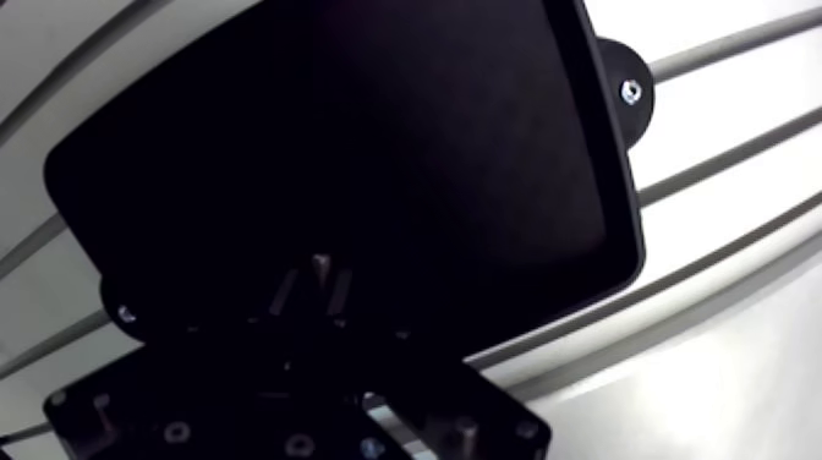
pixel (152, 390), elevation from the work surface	8.0 cm
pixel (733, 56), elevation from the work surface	0.0 cm
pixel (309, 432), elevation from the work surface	10.1 cm
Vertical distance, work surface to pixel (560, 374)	0.0 cm
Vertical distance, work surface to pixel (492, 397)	8.6 cm
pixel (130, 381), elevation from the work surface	8.1 cm
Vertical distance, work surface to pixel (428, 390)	8.1 cm
